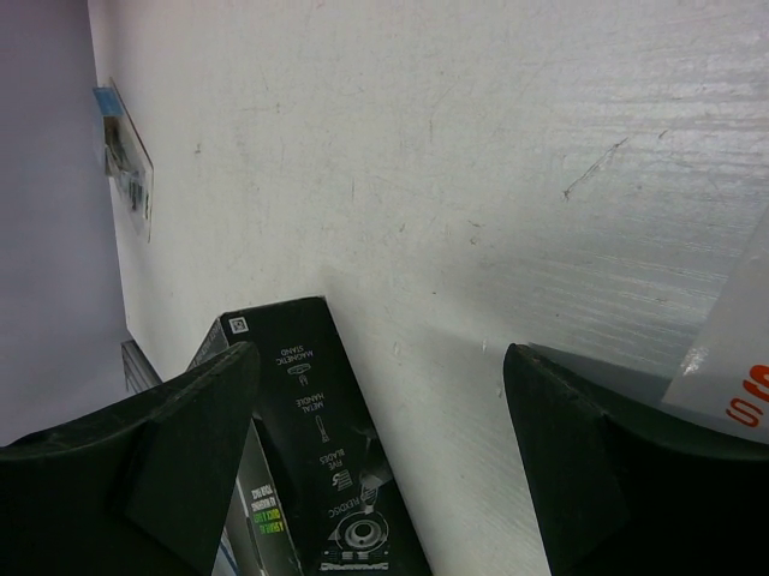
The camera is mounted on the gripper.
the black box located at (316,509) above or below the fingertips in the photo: below
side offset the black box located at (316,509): left: 0.02 m
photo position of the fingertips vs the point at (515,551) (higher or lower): higher
